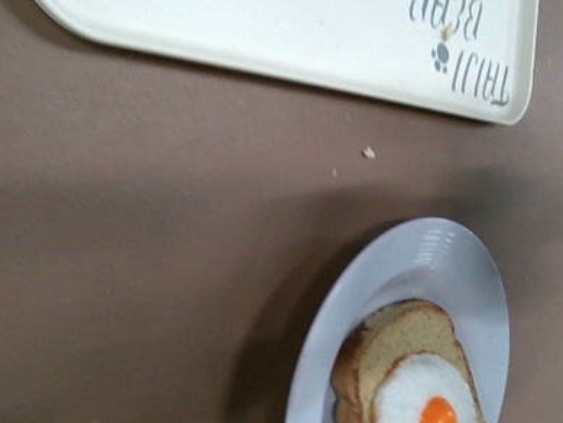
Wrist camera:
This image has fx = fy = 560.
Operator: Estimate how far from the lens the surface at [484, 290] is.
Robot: 378 mm
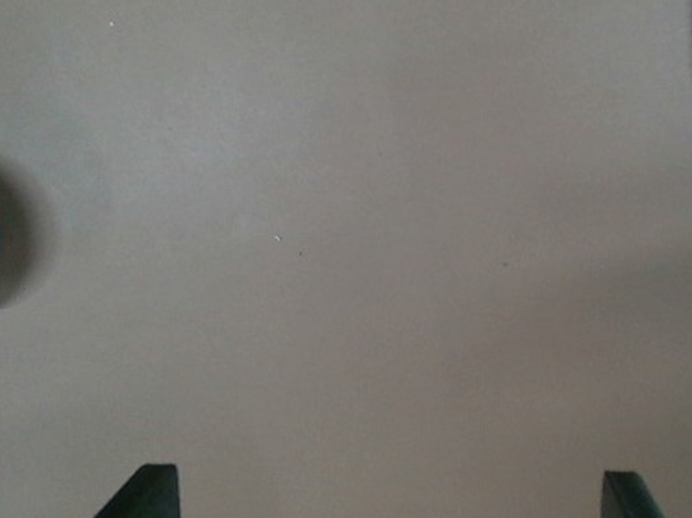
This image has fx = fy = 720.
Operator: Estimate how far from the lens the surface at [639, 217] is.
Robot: 570 mm
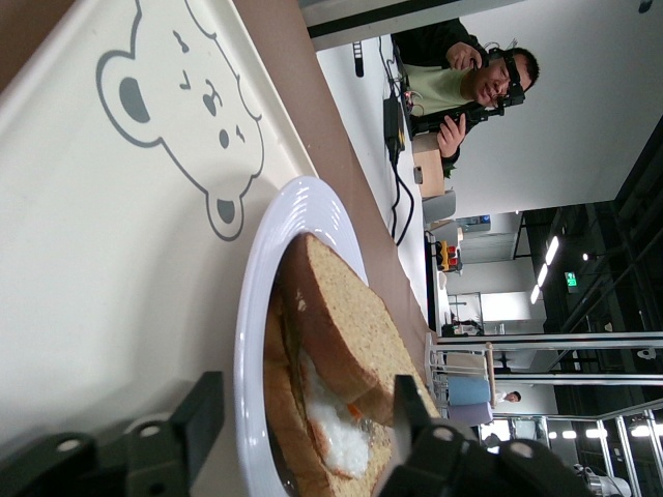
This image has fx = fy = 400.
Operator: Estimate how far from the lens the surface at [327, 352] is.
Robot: 182 mm
